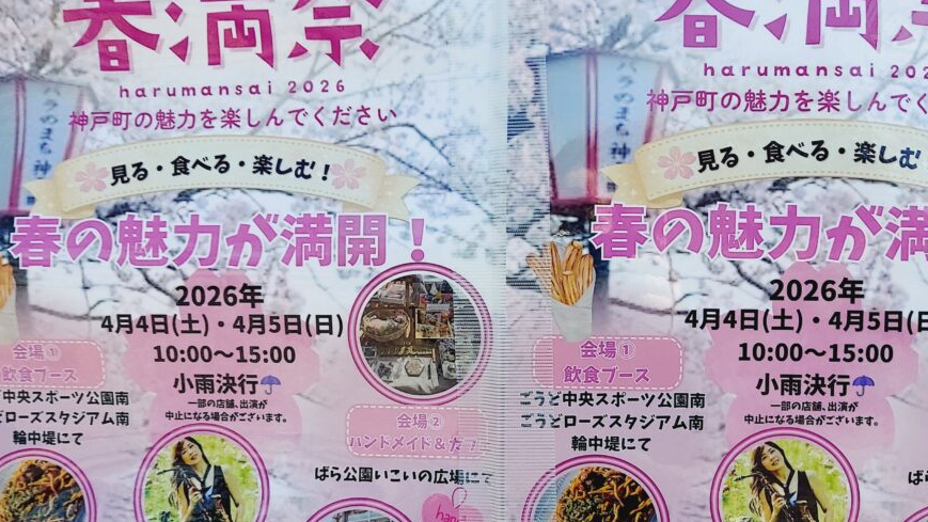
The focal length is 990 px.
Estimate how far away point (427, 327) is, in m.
0.494
